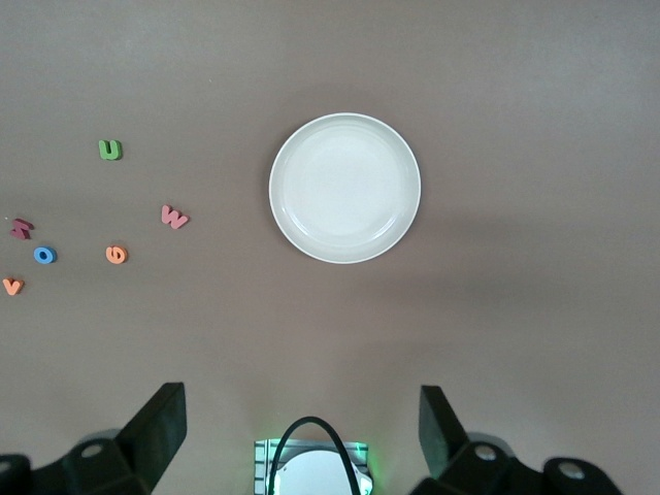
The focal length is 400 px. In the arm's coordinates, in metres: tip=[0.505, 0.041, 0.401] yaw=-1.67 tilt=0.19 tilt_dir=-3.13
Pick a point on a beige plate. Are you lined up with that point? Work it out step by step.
Beige plate: at (345, 188)
Going straight down, the gripper lands at: (315, 205)
Offset right in the picture ~ 0.042 m
Offset up in the picture ~ 0.022 m
Picture right, in the arm's axes = (cos(yaw), sin(yaw)) = (cos(-1.67), sin(-1.67)) = (-0.099, -0.995)
Picture up, in the arm's axes = (-sin(yaw), cos(yaw)) = (0.995, -0.099)
Move = offset right * picture right + offset up * picture up = 0.042 * (-0.099, -0.995) + 0.022 * (0.995, -0.099) = (0.018, -0.044) m
Goal = tip + move = (0.505, 0.041) + (0.018, -0.044) = (0.523, -0.003) m
Distance to move = sqrt(0.018**2 + (-0.044)**2) = 0.048 m
Lined up (within 0.02 m)? 0.048 >= 0.02, so no
